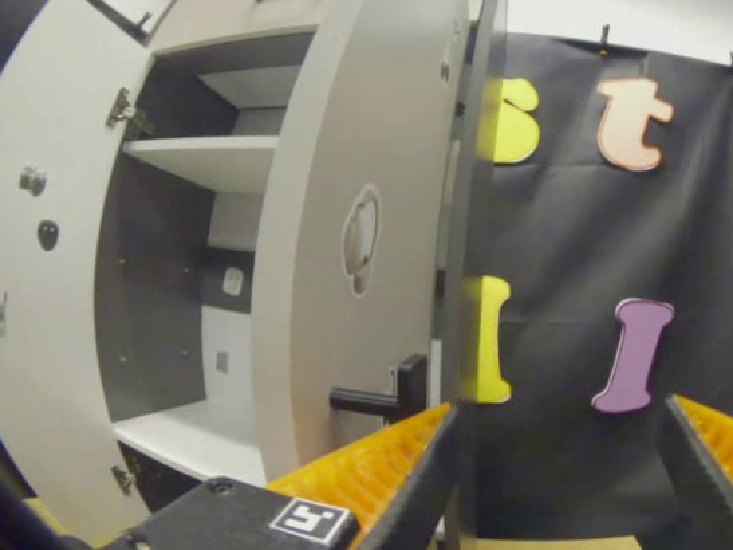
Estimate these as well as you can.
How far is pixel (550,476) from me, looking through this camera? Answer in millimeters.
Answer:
~836 mm
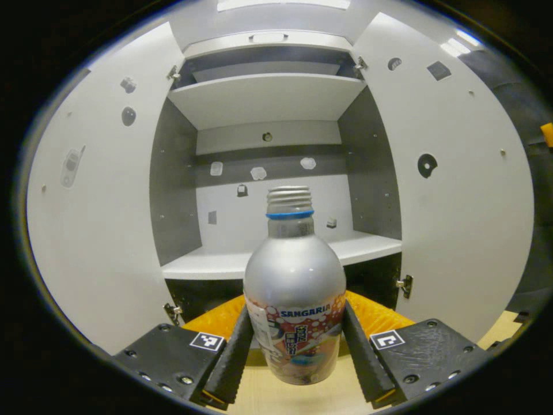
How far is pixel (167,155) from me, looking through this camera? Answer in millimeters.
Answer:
~356 mm
